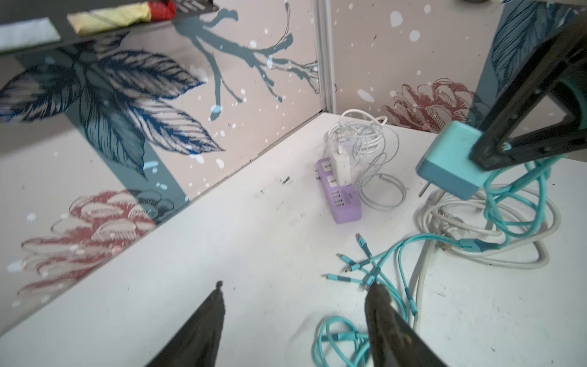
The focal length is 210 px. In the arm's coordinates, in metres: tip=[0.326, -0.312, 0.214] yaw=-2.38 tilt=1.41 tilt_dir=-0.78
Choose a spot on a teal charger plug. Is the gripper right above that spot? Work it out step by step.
Teal charger plug: pixel (445, 166)
Going straight down, the gripper lands: below the picture
Error right in the picture: about 0.118 m
Error up in the picture: about 0.085 m
Picture right, in the arm's axes = (cos(yaw), sin(yaw)) = (cos(-2.38), sin(-2.38)) = (-0.724, -0.690)
Picture up, in the arm's axes = (-sin(yaw), cos(yaw)) = (0.690, -0.724)
Move = error right * picture right + error up * picture up = 0.118 * (-0.724, -0.690) + 0.085 * (0.690, -0.724) = (-0.027, -0.143) m
Goal = tip + move = (0.326, -0.312) + (-0.027, -0.143) = (0.299, -0.455) m
Distance to move = sqrt((-0.027)^2 + (-0.143)^2) = 0.146 m
Lined up (within 0.02 m)? 0.146 >= 0.02, so no
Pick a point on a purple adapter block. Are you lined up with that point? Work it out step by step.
Purple adapter block: pixel (341, 195)
Going straight down, the gripper lands: below the picture
Error right in the picture: about 0.066 m
Error up in the picture: about 0.243 m
Picture right, in the arm's axes = (cos(yaw), sin(yaw)) = (cos(-2.38), sin(-2.38)) = (-0.724, -0.690)
Picture up, in the arm's axes = (-sin(yaw), cos(yaw)) = (0.690, -0.724)
Move = error right * picture right + error up * picture up = 0.066 * (-0.724, -0.690) + 0.243 * (0.690, -0.724) = (0.120, -0.221) m
Goal = tip + move = (0.326, -0.312) + (0.120, -0.221) = (0.446, -0.533) m
Distance to move = sqrt(0.120^2 + (-0.221)^2) = 0.251 m
Lined up (within 0.02 m)? 0.251 >= 0.02, so no
